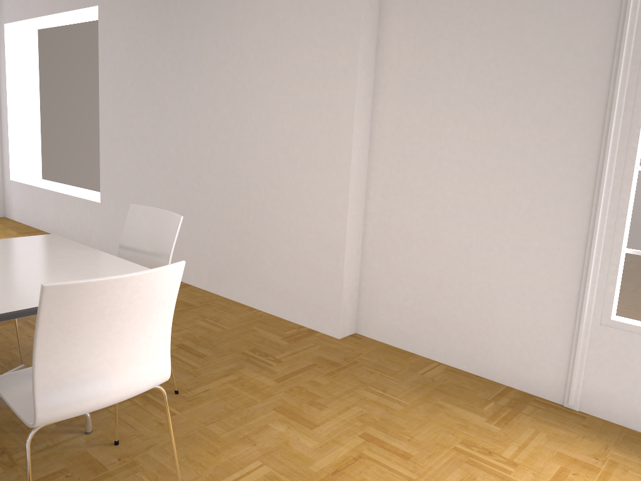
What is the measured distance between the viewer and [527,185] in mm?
3024

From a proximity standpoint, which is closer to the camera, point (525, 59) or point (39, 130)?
point (525, 59)

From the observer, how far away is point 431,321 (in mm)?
3498

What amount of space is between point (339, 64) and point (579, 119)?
58.4 inches

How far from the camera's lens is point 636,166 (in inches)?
106

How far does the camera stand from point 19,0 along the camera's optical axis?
6.53 metres

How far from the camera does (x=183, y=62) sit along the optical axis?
461 centimetres

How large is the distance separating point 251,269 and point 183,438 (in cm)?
192

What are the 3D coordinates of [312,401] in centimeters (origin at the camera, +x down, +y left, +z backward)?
(90, 4, -289)

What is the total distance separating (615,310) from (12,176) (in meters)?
7.13

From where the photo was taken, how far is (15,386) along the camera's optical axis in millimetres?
1885

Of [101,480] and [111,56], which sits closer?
[101,480]

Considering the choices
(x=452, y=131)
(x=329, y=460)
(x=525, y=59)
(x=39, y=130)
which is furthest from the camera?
(x=39, y=130)

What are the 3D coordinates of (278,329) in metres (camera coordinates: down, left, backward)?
(0.71, 0.29, -3.89)

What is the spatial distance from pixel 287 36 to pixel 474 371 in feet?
8.25

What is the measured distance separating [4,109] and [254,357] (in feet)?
18.7

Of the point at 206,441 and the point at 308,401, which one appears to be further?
the point at 308,401

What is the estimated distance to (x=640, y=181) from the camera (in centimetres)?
271

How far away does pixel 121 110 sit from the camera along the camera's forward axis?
17.4 feet

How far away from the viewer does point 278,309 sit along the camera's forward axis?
13.6ft

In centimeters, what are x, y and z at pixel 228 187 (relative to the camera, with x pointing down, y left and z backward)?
(-33, 72, -438)

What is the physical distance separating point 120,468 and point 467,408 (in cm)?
172

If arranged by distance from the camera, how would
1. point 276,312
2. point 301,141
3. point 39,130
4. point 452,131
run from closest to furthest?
point 452,131, point 301,141, point 276,312, point 39,130
